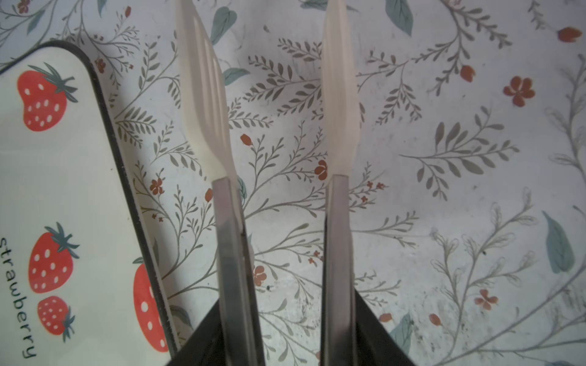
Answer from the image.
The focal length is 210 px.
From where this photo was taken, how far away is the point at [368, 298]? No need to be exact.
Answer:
142 mm
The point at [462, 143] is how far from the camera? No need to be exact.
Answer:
133 mm
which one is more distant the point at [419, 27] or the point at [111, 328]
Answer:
the point at [111, 328]
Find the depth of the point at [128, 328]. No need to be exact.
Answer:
170 mm
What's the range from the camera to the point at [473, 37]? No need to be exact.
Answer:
132 mm
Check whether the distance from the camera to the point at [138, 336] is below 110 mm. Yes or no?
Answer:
no
